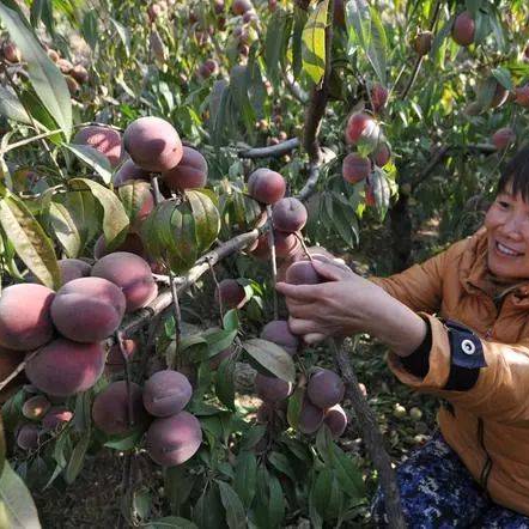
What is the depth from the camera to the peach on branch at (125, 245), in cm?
94.2
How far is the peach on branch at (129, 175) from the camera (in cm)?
95.9
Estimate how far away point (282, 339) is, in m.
1.02
